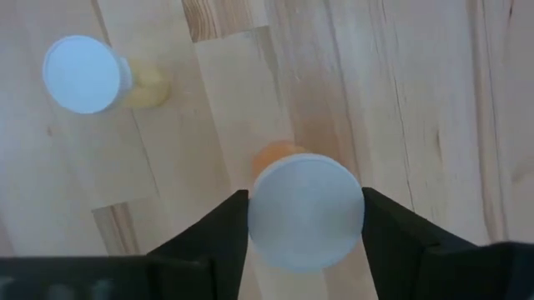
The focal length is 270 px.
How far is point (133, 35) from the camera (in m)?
0.149
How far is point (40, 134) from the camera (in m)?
0.157
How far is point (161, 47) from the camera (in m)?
0.150
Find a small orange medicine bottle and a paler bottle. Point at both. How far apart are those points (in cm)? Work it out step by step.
Small orange medicine bottle: pixel (304, 211), depth ≈ 10.0 cm
Paler bottle: pixel (82, 74), depth ≈ 9.1 cm
Gap across the image ≈ 9.1 cm
Depth gap = 10.0 − 9.1 = 0.9 cm
Straight-line distance = √(gap across the image² + depth gap²) = √(9.1² + 0.9²) = 9.1 cm
